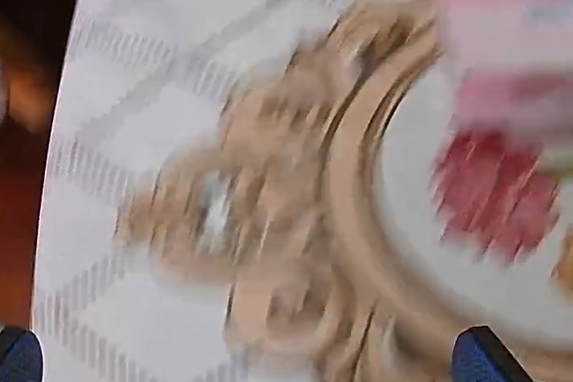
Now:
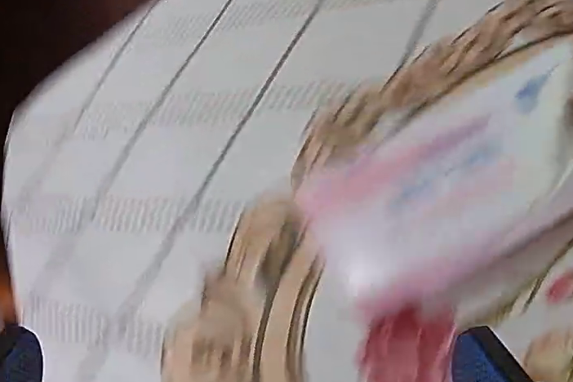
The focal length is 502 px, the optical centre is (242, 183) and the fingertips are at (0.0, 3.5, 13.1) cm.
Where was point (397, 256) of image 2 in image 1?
[520, 55]
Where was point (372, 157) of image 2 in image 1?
out of view
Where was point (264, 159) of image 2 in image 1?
out of view
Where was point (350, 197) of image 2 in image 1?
out of view
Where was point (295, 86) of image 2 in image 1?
out of view
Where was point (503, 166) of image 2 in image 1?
out of view
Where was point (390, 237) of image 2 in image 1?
[517, 38]
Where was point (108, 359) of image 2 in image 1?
[164, 93]
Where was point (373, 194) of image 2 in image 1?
[516, 0]
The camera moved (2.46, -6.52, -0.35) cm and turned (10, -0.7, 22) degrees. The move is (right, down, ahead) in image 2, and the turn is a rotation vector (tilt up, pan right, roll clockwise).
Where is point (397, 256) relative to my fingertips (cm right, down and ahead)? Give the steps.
In image 1: (520, 55)
Lens distortion: too large to triangulate
Depth by eye ≈ 13.6 cm
Right of the camera ≈ 4.4 cm
Down from the camera ≈ 2.1 cm
From the fingertips = (right, down, depth) − fingertips = (4.4, 2.1, 13.6) − (0.0, 3.5, 13.1) = (4.4, -1.4, 0.5) cm
Is that point where the fingertips would close? maybe
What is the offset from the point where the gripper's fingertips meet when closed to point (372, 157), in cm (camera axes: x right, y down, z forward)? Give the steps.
In image 1: out of view, so can't triangulate
Depth by eye ≈ 15.0 cm
Right of the camera = (x − centre x) × depth ÷ focal length = (372 − 242) × 15.0 ÷ 502 = 3.9 cm
Down from the camera = (y − centre y) × depth ÷ focal length = (157 − 183) × 15.0 ÷ 502 = -0.8 cm
From the fingertips = (right, down, depth) − fingertips = (3.9, -0.8, 15.0) − (0.0, 3.5, 13.1) = (3.9, -4.3, 1.9) cm
Is that point where the fingertips would close? no
